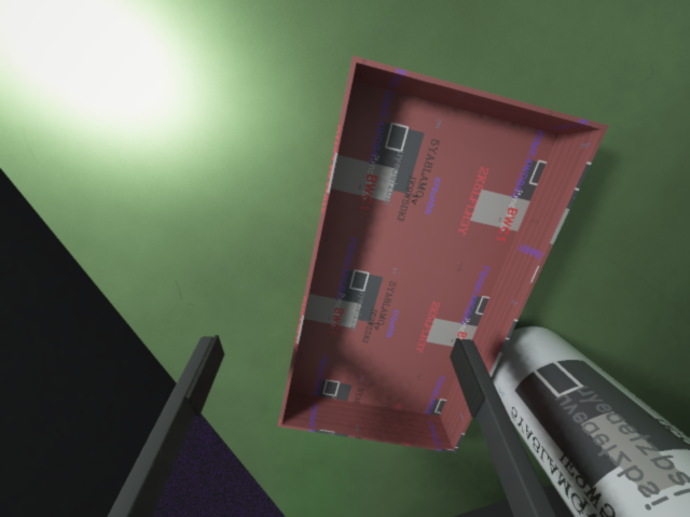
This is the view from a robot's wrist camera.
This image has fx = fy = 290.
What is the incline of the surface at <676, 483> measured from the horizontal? 90 deg.
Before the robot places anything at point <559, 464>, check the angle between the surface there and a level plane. 90 deg.
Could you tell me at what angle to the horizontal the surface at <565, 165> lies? 90 deg.
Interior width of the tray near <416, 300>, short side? 104 mm.
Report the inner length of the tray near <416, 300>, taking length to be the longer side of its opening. 182 mm.
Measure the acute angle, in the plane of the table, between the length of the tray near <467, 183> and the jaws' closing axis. 78 deg.
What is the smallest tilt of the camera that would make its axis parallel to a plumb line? 18 deg.
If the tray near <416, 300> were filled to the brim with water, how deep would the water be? 25 mm.
